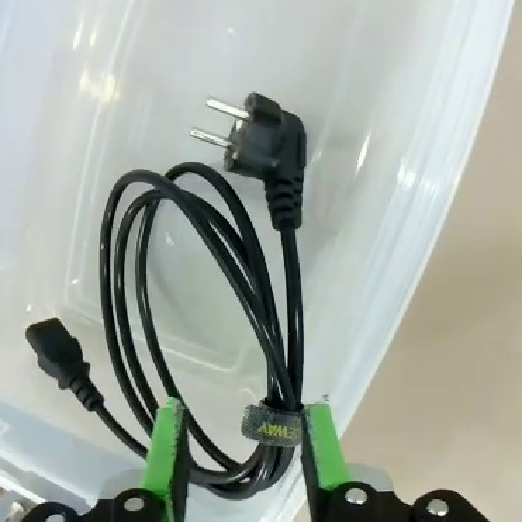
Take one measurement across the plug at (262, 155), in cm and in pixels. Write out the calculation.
Actual span: about 3.3 cm
Opposite edges: (241, 174), (300, 121)
Span in pixels = sqrt((300 - 241)^2 + (174 - 121)^2) = 79 px
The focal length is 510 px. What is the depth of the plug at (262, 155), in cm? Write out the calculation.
Depth = focal length * actual span / span in pixels = 510 * 3.3 / 79 = 21.3 cm
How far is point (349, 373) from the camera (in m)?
0.168
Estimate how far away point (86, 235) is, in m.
0.279
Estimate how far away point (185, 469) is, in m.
0.132
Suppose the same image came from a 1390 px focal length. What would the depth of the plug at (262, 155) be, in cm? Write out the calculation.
Depth = focal length * actual span / span in pixels = 1390 * 3.3 / 79 = 58.1 cm
